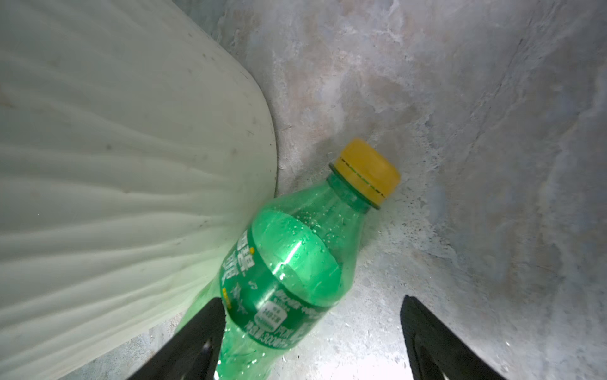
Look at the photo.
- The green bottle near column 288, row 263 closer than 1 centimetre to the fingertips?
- no
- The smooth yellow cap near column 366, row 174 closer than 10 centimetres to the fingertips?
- yes
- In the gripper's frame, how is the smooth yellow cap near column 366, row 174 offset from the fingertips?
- 2.6 centimetres to the right, 4.9 centimetres up and 2.5 centimetres forward
